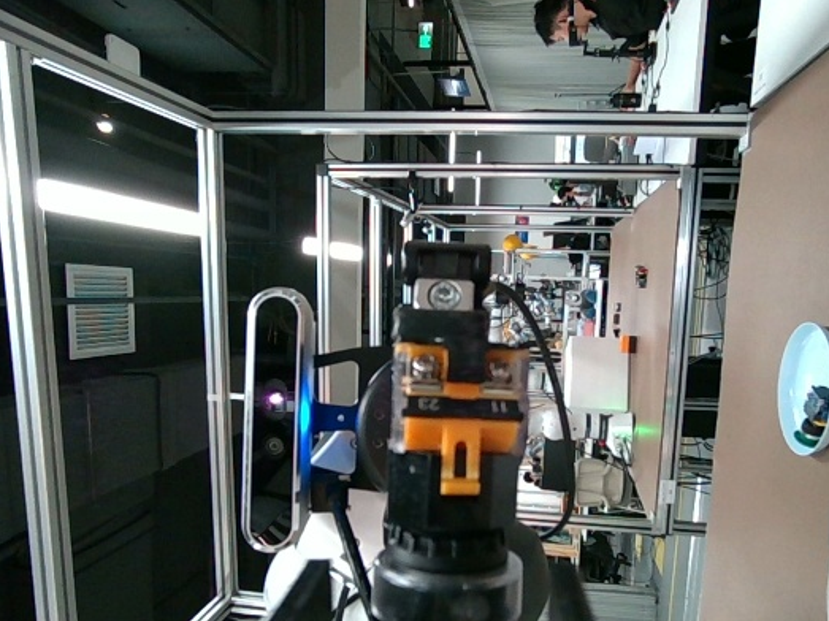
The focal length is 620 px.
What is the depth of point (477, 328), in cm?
13.3
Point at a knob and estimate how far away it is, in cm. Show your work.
Location: (449, 575)
Endpoints: (371, 599), (520, 605)
Size in pixels = √((520 - 371)² + (605 - 599)²) = 149 px
Actual size ≈ 3.4 cm
Distance from the camera = focal length · actual size / size in pixels = 620 · 3.4 / 149 = 14.1 cm
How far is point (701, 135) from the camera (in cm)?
119.8
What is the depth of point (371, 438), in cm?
26.4
